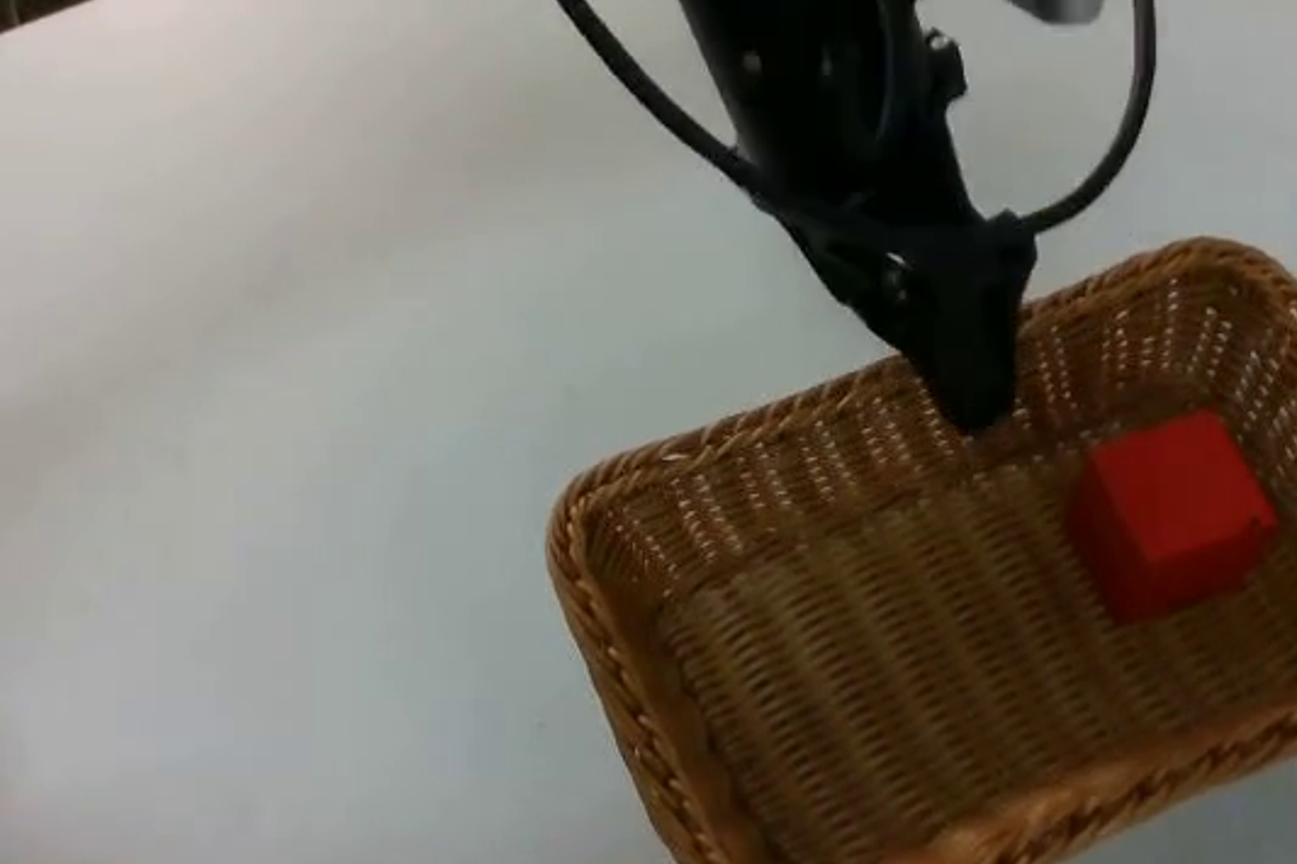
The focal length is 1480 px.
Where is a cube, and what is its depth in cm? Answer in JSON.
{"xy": [1174, 514], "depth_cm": 50.5}
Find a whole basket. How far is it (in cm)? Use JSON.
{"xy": [804, 731], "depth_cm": 52.8}
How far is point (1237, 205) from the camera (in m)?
0.655
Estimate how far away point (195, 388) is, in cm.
61.0
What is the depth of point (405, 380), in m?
0.612
